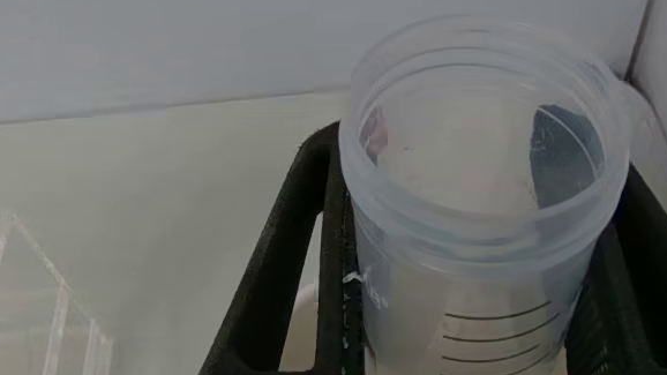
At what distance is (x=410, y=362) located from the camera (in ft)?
0.354

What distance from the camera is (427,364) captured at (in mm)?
107

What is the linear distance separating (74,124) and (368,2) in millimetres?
126

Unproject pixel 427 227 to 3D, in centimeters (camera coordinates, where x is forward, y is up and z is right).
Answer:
(8.8, -0.5, 1.1)

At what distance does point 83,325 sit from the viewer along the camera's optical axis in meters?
0.230

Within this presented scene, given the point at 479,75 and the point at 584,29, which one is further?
the point at 584,29

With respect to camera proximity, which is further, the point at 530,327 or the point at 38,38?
the point at 38,38

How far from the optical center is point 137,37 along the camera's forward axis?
273 mm

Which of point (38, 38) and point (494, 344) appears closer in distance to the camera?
point (494, 344)

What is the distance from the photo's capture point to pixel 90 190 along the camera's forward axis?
0.926 feet

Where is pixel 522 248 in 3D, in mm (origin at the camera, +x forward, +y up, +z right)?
(87, -7, 22)

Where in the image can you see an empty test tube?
(474,210)

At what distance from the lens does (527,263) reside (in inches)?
3.51

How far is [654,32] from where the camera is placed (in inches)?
10.56

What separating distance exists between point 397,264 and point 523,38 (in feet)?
0.136

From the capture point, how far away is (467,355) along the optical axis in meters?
0.103

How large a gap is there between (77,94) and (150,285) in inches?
3.39
